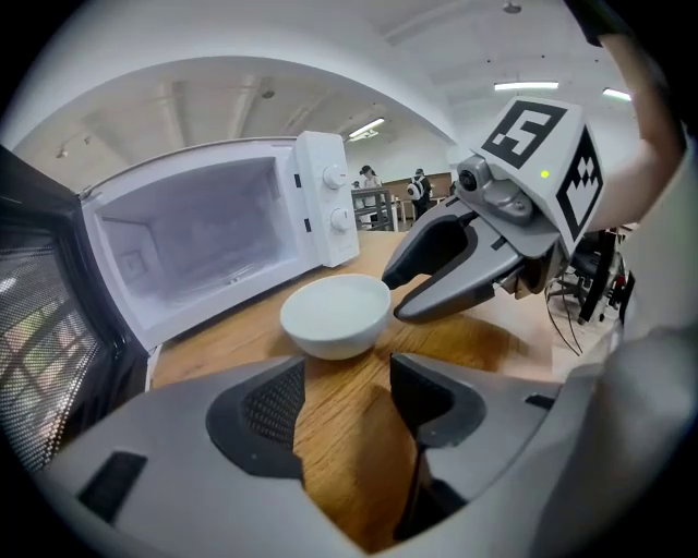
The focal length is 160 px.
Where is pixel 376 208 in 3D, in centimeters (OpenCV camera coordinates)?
(31.5, -79.1, 178.7)

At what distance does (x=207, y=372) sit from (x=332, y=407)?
147 mm

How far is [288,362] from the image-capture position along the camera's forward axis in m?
0.075

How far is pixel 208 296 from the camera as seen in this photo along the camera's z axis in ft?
0.648

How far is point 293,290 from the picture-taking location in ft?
0.911

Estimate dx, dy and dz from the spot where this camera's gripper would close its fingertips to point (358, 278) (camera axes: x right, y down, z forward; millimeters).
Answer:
(2, -53, 64)

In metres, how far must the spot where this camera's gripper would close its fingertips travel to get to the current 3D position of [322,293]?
0.077

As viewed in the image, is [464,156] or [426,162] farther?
[426,162]

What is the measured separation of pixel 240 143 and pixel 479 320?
384 millimetres

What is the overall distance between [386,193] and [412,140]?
11.955 feet

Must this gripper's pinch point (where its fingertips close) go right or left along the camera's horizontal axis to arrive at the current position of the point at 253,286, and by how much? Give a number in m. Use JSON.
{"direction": "left", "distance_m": 0.161}

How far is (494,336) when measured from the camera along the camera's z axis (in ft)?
0.410

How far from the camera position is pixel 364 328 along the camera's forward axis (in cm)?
11.0

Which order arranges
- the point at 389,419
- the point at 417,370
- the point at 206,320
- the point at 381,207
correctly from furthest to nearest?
the point at 381,207, the point at 206,320, the point at 389,419, the point at 417,370

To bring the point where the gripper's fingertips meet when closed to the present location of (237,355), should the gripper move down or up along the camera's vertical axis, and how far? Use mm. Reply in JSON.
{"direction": "down", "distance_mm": 34}

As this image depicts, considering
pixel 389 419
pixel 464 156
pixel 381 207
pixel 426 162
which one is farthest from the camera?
pixel 426 162

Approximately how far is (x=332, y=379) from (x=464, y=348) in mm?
119

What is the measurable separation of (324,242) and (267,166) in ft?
0.550

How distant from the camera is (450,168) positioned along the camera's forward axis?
3315 mm

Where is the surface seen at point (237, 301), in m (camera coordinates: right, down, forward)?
(-0.174, 0.037, 0.227)

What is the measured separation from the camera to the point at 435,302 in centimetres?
10.4

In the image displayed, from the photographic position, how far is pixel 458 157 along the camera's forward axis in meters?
3.030

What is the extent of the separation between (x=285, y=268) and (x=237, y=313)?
0.360 feet

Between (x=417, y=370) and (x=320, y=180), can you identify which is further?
(x=320, y=180)

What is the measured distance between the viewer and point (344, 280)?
17.8 cm

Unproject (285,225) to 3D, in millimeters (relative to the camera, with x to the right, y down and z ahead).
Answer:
(-116, -96, 280)

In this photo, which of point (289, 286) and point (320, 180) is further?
point (289, 286)
